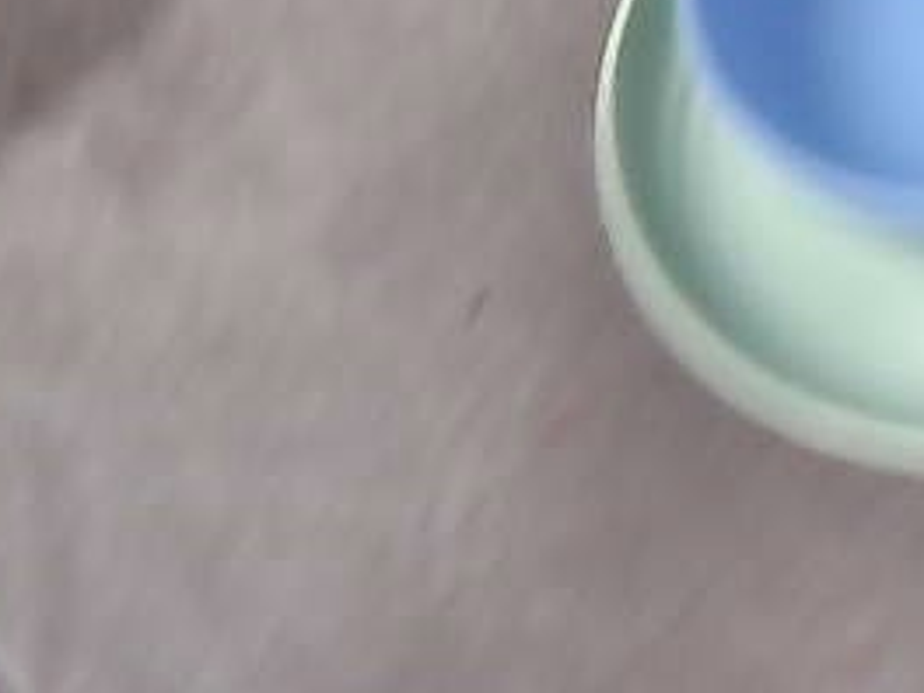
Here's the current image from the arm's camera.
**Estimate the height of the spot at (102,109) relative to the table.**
0.0 centimetres

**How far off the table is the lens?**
33.3 centimetres

